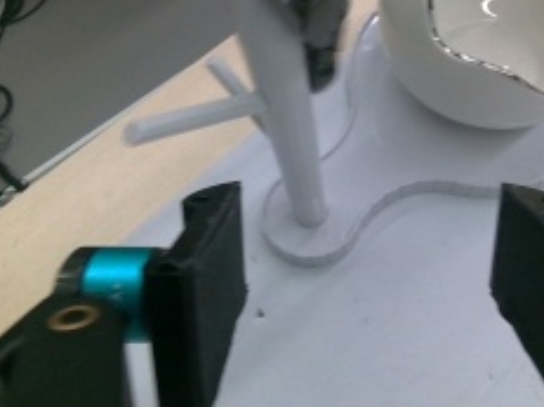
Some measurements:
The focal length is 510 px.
Prompt: Tell which is farther away: the surface at (349, 187) or the surface at (22, 8).
Response: The surface at (22, 8).

Prompt: Which has the larger depth value, the surface at (342, 224) or the surface at (31, 137)?
Response: The surface at (31, 137).

Prompt: If I'm looking through this camera, how far away is the surface at (460, 22)?
Response: 30.7 centimeters.

Prompt: Compute the norm of the vector from the surface at (22, 8) to the surface at (342, 224).
Response: 135.1 centimeters.

